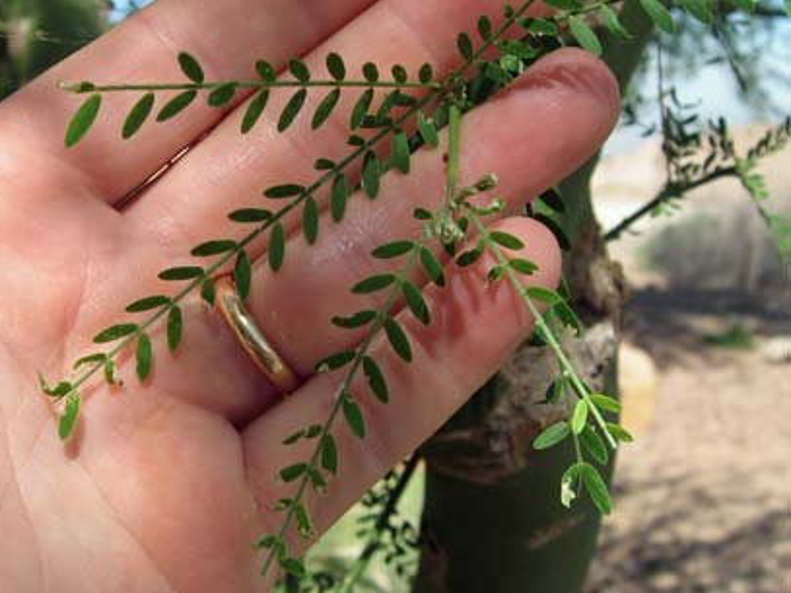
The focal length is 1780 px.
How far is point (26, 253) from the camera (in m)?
0.293
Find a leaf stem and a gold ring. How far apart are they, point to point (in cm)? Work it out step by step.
Leaf stem: at (346, 391), depth ≈ 24.2 cm
Gold ring: at (253, 337), depth ≈ 28.0 cm
Gap across the image ≈ 1.5 cm
Depth gap = 28.0 − 24.2 = 3.8 cm
Distance = √(gap across the image² + depth gap²) = √(1.5² + 3.8²) = 4.1 cm
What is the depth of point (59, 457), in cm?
28.7
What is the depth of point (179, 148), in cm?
29.4
